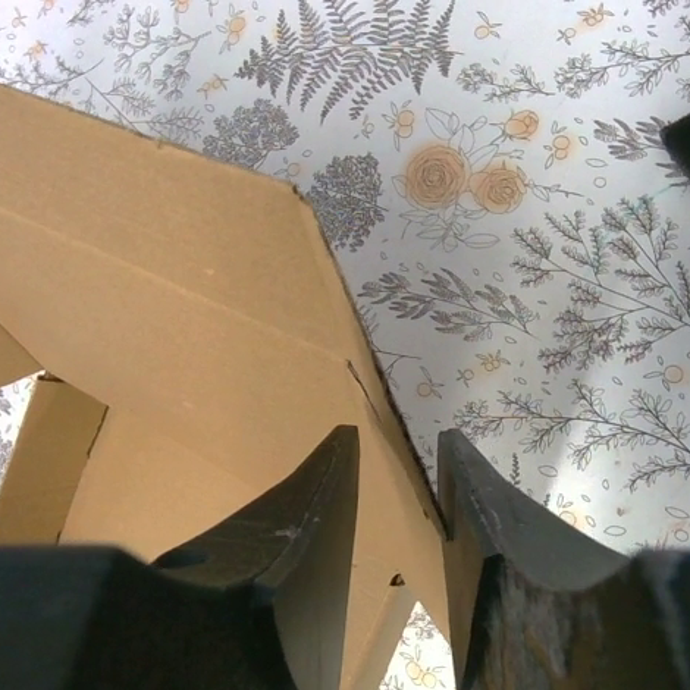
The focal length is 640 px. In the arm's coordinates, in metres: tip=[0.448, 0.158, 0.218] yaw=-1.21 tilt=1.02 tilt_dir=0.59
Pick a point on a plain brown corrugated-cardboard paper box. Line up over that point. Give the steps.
Plain brown corrugated-cardboard paper box: at (12, 242)
Spot straight below the gripper: (540, 431)
Gap right in the picture ≈ -0.145 m
Gap up in the picture ≈ 0.066 m
Picture right, in the arm's axes = (cos(yaw), sin(yaw)) = (cos(-1.21), sin(-1.21)) = (0.353, -0.936)
Picture up, in the arm's axes = (-sin(yaw), cos(yaw)) = (0.936, 0.353)
Move = gap right × picture right + gap up × picture up = -0.145 × (0.353, -0.936) + 0.066 × (0.936, 0.353) = (0.011, 0.159) m
Goal = tip + move = (0.448, 0.158) + (0.011, 0.159) = (0.459, 0.317) m
Length of the move = √(0.011² + 0.159²) = 0.159 m
Already lined up (within 0.02 m)? 0.159 ≥ 0.02, so no
